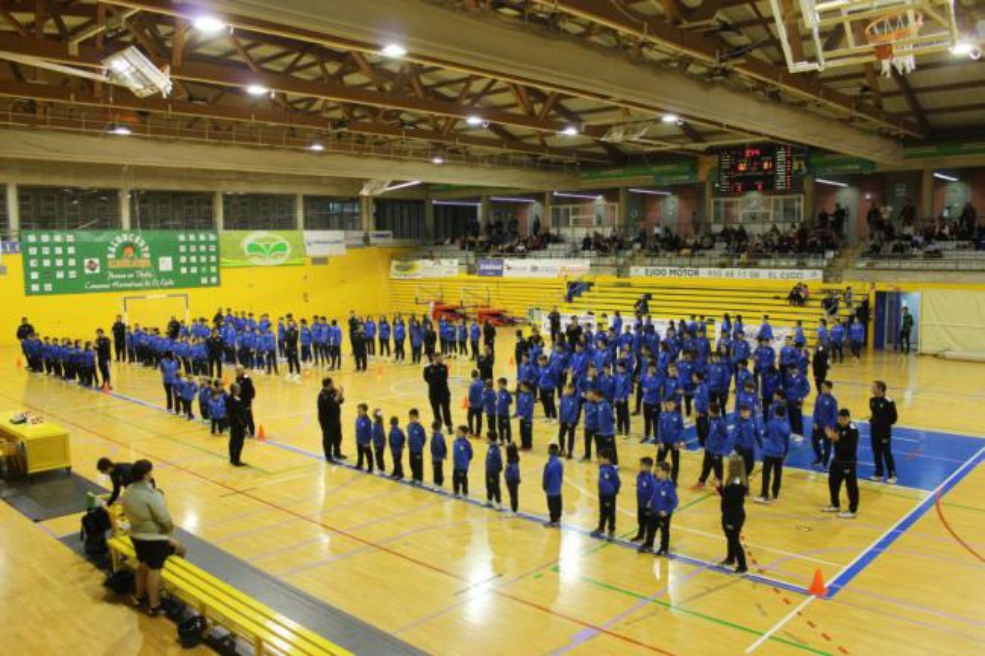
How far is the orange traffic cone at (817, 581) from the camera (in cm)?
803.1
